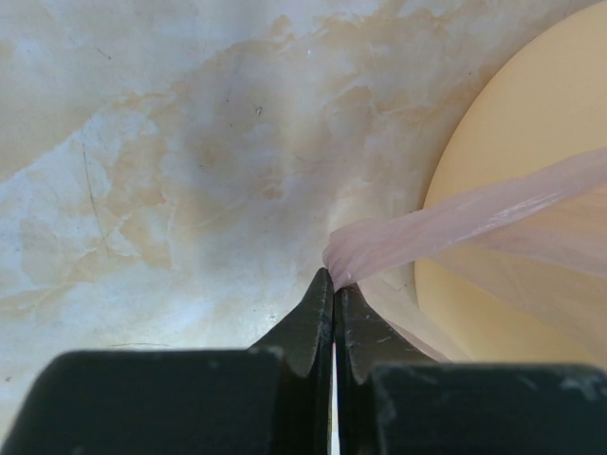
Between the trash bag located at (494, 204) and point (256, 338), the one that comes first in depth is the trash bag located at (494, 204).
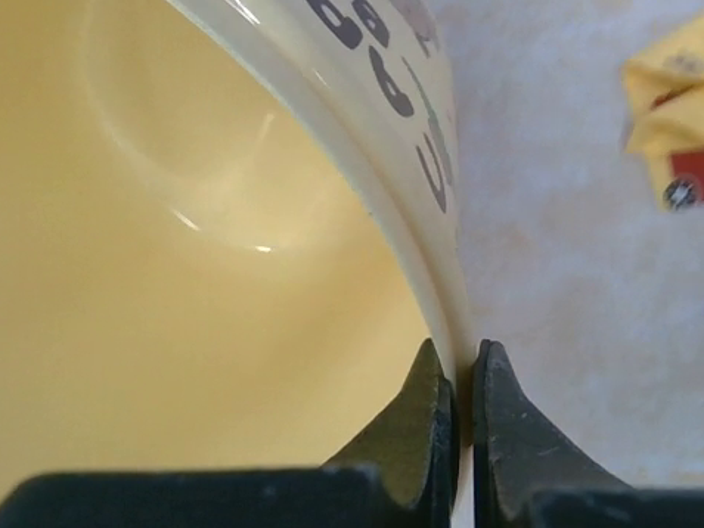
Between the bin located at (52, 213) and point (669, 481), the one that comes first in depth is the bin located at (52, 213).
